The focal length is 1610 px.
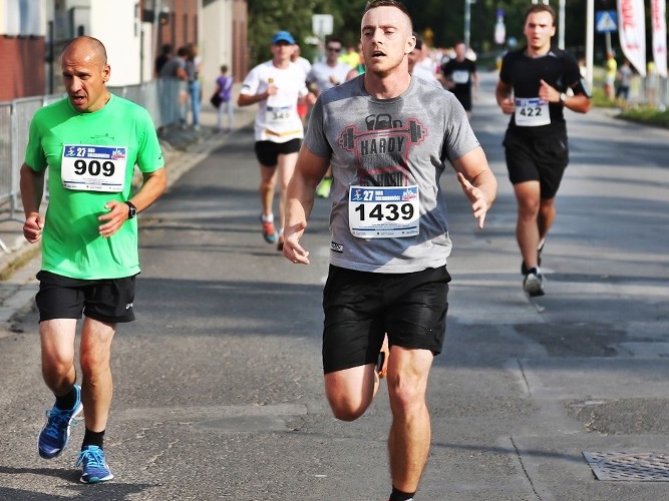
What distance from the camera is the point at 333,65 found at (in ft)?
61.0

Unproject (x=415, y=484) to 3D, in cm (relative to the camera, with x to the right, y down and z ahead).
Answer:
(28, 79, 544)

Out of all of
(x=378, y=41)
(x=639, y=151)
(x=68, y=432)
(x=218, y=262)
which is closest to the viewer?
(x=378, y=41)

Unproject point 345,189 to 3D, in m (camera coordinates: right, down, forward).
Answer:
(0.04, -0.21, 5.53)

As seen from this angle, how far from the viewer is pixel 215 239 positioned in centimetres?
1498

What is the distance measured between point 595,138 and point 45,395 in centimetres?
2748

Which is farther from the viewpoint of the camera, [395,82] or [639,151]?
[639,151]

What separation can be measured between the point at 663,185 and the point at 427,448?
16.1 meters

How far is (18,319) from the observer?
34.0 feet

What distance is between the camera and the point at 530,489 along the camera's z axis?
607cm

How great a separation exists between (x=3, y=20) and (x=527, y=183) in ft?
49.3

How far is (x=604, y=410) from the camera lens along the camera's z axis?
751 centimetres

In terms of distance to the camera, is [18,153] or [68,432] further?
[18,153]

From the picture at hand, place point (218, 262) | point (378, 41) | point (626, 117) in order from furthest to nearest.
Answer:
point (626, 117), point (218, 262), point (378, 41)

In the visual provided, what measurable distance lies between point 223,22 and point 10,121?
146 feet

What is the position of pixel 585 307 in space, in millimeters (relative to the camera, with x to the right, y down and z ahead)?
(1667, 377, 10651)

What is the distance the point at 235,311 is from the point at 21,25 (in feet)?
54.5

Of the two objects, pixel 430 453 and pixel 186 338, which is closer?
pixel 430 453

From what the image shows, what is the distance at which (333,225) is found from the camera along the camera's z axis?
5.59 m

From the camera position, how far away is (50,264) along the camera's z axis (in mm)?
6222

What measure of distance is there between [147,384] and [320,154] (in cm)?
297

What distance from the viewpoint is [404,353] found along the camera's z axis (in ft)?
17.8

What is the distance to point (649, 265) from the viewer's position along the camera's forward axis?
12790mm
